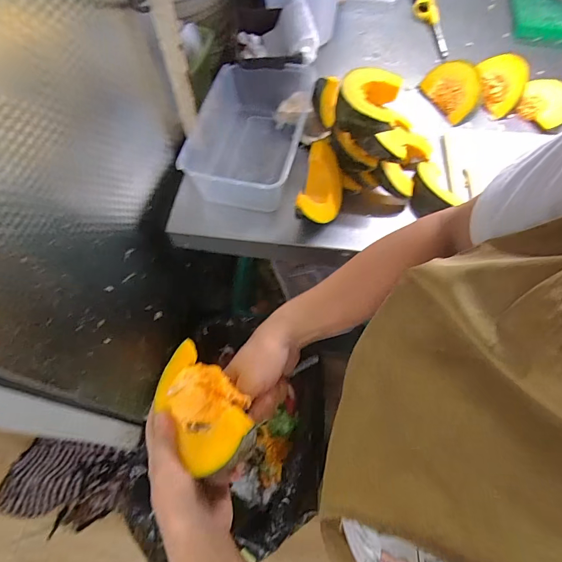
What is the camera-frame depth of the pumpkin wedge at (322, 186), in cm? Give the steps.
Edge pixels: (328, 139), (306, 219)
Real span across the line of sight ≈ 12.0 cm
Span in pixels = √((328 − 306)² + (219 − 139)²) = 83 px
Focal length ≈ 360 px
Distance from the camera = focal length × real span / span in pixels = 360 × 12.0 / 83 = 52.0 cm
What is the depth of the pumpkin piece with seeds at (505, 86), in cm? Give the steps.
Edge pixels: (502, 53), (502, 118)
Real span across the line of sight ≈ 12.1 cm
Span in pixels = 118 − 53 = 65 px
Distance from the camera = focal length × real span / span in pixels = 360 × 12.1 / 65 = 67.0 cm
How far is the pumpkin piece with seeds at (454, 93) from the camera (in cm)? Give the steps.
Edge pixels: (432, 68), (473, 112)
Real span across the line of sight ≈ 11.2 cm
Span in pixels = √((473 − 432)² + (112 − 68)²) = 60 px
Distance from the camera = focal length × real span / span in pixels = 360 × 11.2 / 60 = 67.2 cm
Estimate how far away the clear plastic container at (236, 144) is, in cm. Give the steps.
Edge pixels: (267, 59), (220, 204)
Real span across the line of sight ≈ 24.6 cm
Span in pixels = √((267 − 220)² + (204 − 59)²) = 152 px
Distance from the camera = focal length × real span / span in pixels = 360 × 24.6 / 152 = 58.3 cm
